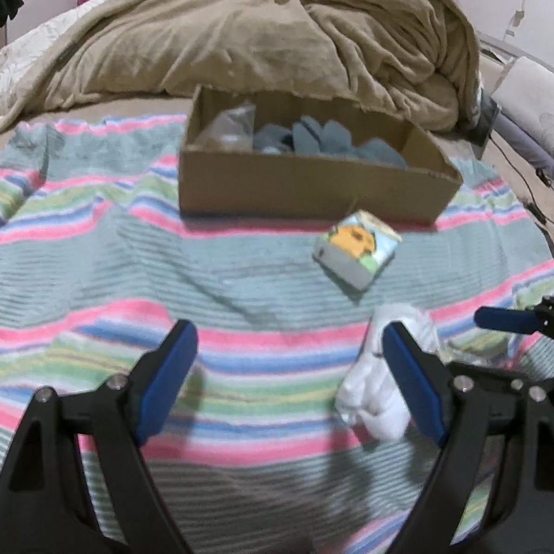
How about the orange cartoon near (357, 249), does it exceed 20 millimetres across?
yes
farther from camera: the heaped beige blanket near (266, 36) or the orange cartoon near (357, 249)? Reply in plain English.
Of the heaped beige blanket near (266, 36) and the orange cartoon near (357, 249), the more remote from the camera is the heaped beige blanket.
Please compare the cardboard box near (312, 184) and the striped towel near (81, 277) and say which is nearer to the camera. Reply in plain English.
Of the cardboard box near (312, 184) and the striped towel near (81, 277), the camera is closer to the striped towel.
